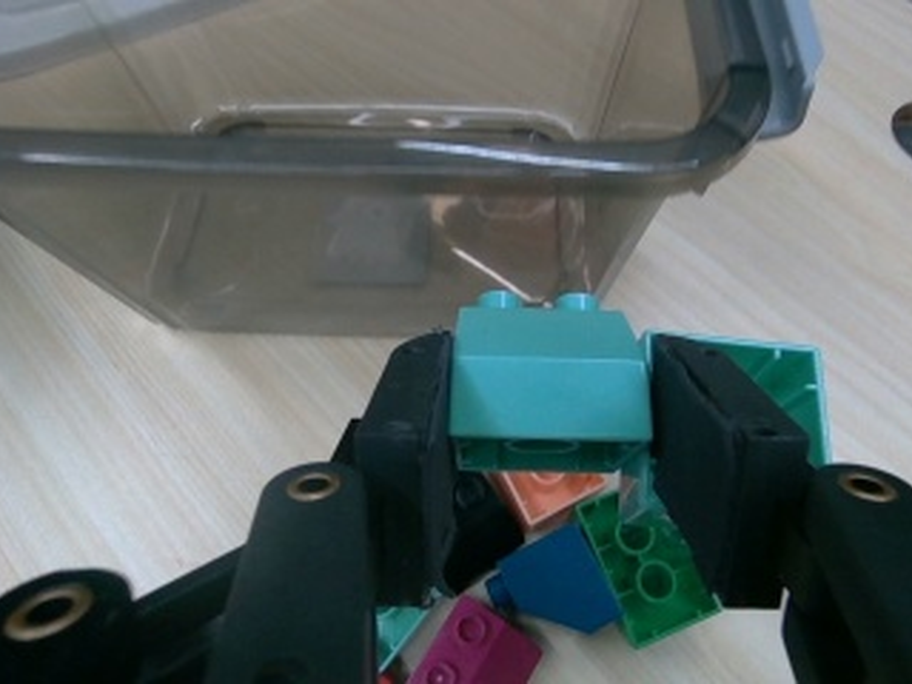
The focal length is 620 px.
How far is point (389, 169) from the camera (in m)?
0.136
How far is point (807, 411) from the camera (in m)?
0.113
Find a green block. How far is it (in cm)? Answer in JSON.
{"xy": [548, 371], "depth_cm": 9.1}
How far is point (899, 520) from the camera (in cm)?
6.0
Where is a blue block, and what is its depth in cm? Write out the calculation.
Position in the image: (548, 585)
Edges: (516, 610), (600, 568)
Size in pixels = sqrt((600 - 516)**2 + (610 - 568)**2) = 94 px
Real size ~ 3.0 cm
Distance = focal length * real size / size in pixels = 620 * 3.0 / 94 = 19.8 cm
